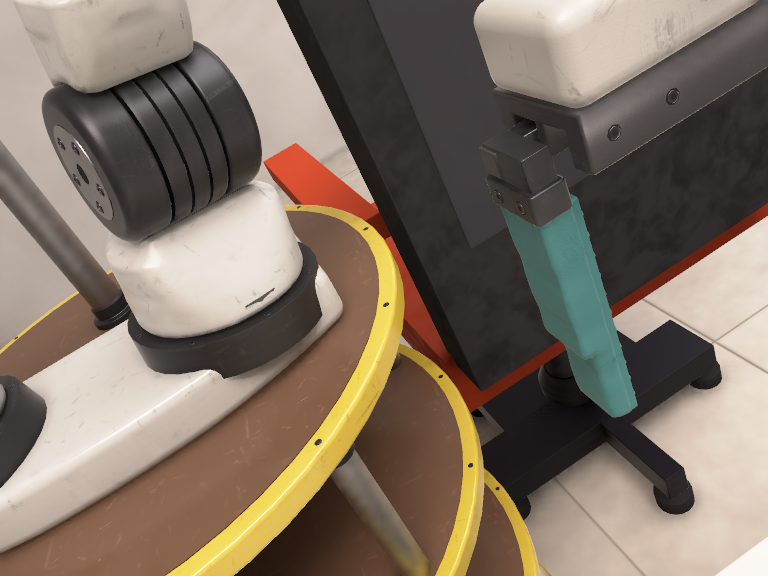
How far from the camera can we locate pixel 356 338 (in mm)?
553

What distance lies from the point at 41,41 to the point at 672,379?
1.33 metres

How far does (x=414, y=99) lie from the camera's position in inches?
26.96

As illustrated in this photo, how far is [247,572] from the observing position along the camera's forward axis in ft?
2.31

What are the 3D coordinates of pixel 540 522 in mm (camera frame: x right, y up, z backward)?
(320, -480, -1374)

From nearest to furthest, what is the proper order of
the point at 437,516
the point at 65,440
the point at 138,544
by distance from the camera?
the point at 138,544, the point at 65,440, the point at 437,516

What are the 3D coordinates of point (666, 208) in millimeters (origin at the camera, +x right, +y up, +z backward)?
(369, 104, -878)

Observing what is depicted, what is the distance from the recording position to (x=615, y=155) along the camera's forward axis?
0.628ft

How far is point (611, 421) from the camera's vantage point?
137.3cm

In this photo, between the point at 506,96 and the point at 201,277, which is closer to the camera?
the point at 506,96

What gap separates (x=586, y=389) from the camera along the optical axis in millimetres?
265

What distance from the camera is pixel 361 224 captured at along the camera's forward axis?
0.71 m

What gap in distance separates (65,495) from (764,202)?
93.1cm

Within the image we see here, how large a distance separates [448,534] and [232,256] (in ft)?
1.11

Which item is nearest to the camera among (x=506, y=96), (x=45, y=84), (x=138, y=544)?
(x=506, y=96)

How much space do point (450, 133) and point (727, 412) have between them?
1.03 meters

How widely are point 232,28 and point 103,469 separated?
2.89 metres

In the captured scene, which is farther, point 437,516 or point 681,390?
point 681,390

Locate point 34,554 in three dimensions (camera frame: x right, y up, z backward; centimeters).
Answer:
(-26.3, -20.0, -50.5)

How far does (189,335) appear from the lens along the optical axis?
51.7cm

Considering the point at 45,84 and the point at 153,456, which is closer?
the point at 153,456

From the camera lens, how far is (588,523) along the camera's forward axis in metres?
1.33

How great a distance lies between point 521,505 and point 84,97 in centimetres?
120.2
